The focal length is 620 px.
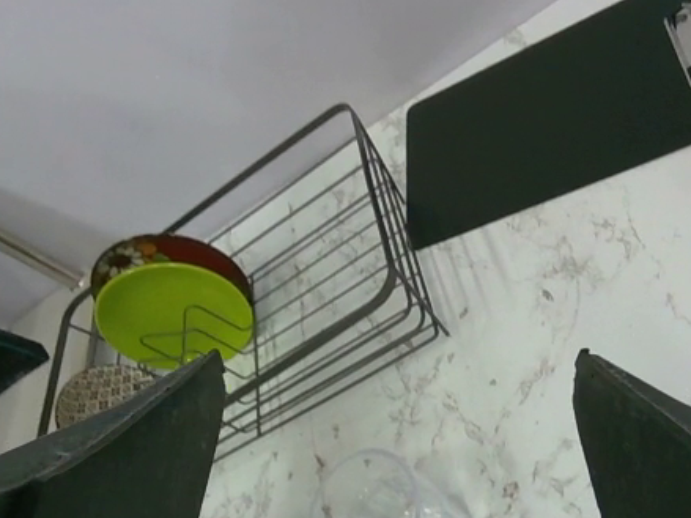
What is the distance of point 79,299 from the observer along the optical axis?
0.711 meters

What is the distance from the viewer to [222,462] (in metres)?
0.596

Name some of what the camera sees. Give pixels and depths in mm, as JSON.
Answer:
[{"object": "clipboard", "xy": [573, 101], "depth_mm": 560}]

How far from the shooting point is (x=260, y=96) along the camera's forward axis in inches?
27.94

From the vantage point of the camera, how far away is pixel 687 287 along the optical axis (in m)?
0.402

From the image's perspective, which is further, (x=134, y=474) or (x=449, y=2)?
(x=449, y=2)

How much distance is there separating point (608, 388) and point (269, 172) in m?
0.694

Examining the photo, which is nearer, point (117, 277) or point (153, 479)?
point (153, 479)

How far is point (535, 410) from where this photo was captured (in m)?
0.425

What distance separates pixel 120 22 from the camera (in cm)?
63.7

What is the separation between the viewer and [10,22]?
627 mm

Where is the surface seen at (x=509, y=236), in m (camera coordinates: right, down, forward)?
(0.142, -0.019, 0.524)

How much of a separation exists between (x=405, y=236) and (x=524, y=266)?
13.9 cm

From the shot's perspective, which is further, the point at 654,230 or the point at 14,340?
the point at 654,230

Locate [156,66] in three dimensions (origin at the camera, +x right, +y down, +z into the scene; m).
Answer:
(-0.196, -0.201, 0.673)

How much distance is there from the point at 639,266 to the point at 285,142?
0.412 metres

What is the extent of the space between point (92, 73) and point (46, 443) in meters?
0.653

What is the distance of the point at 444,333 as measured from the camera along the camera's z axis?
51.2cm
